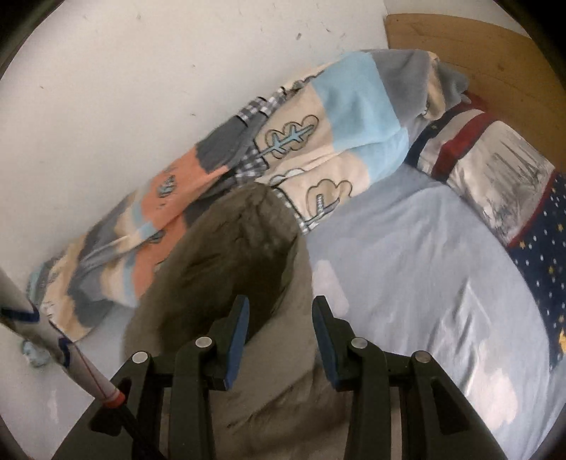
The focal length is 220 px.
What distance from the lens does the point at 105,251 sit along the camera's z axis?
0.364 m

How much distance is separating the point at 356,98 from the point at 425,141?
0.198 m

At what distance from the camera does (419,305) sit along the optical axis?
0.240m

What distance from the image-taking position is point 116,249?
0.365m

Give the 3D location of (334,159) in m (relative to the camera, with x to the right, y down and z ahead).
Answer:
(0.087, -0.132, 0.317)

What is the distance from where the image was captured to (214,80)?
0.535 meters

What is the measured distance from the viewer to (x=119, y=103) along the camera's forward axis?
45.5cm

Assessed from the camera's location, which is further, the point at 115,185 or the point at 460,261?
the point at 115,185

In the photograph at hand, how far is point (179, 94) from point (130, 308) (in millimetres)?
645

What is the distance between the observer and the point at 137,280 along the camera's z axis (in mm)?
347

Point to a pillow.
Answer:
[495,155]

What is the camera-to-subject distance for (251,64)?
52.7 centimetres

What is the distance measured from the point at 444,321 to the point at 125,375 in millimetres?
318

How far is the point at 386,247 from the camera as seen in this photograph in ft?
1.030

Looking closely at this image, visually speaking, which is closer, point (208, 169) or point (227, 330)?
point (227, 330)

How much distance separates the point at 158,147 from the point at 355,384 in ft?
2.668

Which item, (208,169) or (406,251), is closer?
(406,251)

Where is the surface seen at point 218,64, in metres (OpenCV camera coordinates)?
(-0.193, -0.570, 0.497)

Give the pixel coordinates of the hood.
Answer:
(230, 268)
